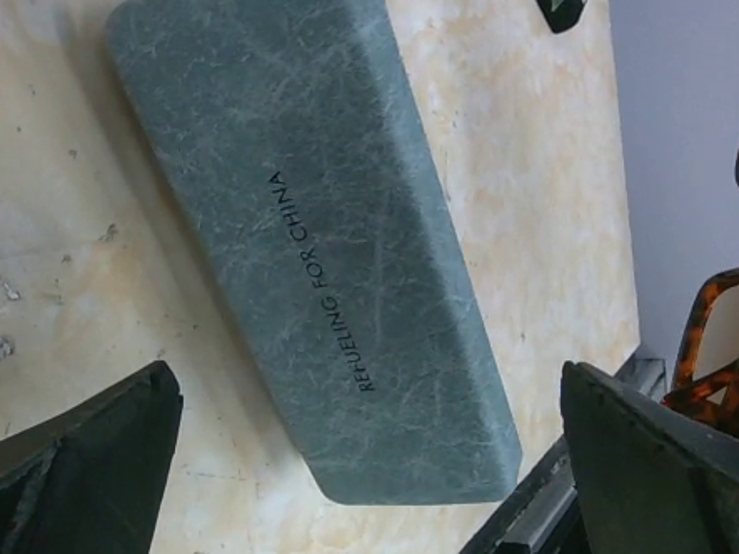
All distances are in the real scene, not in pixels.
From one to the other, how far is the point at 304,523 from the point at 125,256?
0.391 feet

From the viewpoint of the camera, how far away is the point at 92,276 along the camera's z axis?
175mm

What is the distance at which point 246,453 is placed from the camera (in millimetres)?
216

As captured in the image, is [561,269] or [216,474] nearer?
[216,474]

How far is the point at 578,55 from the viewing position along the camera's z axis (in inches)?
20.64

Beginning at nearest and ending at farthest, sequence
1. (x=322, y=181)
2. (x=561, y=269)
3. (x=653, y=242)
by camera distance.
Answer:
(x=322, y=181) → (x=561, y=269) → (x=653, y=242)

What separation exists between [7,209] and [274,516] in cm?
13.3

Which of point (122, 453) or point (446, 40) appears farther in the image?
point (446, 40)

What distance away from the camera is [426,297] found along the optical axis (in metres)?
0.163

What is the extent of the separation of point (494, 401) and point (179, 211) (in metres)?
0.109

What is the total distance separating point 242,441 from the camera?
0.215 metres

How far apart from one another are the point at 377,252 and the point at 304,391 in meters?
0.054

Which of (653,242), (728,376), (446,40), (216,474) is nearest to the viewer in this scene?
(216,474)

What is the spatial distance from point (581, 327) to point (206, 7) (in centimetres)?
42.2

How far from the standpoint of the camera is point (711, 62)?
62.0 cm

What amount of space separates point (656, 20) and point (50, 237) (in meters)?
0.642

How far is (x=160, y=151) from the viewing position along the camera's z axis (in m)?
0.165

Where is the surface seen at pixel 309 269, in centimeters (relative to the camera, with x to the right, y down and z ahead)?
(-1.6, -0.2, 16.9)

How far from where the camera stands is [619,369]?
60.1 cm

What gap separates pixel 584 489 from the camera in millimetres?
131

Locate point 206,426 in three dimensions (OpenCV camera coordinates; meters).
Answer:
(-0.051, 0.047, 0.203)

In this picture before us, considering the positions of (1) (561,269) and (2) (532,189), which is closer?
(2) (532,189)

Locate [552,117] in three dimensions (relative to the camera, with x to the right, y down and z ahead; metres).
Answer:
(0.131, -0.114, 0.468)
